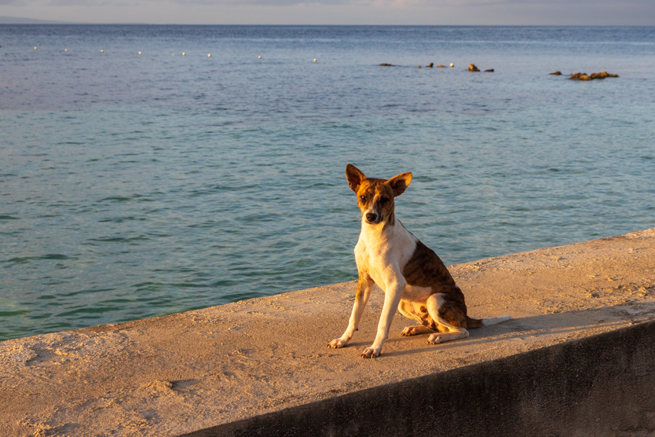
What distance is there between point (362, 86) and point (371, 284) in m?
40.2

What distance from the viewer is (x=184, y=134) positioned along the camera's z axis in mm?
24058

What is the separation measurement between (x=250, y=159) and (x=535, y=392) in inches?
627

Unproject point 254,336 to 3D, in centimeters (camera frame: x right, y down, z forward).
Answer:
(-44, 72, 474)

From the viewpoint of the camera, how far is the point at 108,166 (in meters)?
18.4

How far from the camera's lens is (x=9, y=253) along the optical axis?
11.5 m

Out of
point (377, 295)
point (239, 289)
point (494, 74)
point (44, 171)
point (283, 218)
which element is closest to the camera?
point (377, 295)

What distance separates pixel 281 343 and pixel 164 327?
0.86 m

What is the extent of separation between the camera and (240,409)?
11.9ft

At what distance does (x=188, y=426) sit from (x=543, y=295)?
2.89 metres

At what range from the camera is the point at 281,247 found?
11.7 metres

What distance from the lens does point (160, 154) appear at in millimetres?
20229

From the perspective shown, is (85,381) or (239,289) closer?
(85,381)

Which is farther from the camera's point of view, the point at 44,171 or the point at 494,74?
the point at 494,74

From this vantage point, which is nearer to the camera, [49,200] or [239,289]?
[239,289]

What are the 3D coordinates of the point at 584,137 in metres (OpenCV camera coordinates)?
(8.03, -2.51, 23.23)

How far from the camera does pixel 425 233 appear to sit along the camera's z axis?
483 inches

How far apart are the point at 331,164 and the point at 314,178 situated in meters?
1.85

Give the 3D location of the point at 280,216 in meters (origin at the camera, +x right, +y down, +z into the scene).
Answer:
(-0.82, -0.04, 13.58)

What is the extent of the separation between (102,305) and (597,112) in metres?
25.5

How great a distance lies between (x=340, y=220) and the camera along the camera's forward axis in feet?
43.7

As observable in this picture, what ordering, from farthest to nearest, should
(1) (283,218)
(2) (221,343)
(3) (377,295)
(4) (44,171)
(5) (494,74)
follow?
(5) (494,74), (4) (44,171), (1) (283,218), (3) (377,295), (2) (221,343)

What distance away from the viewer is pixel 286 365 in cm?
423
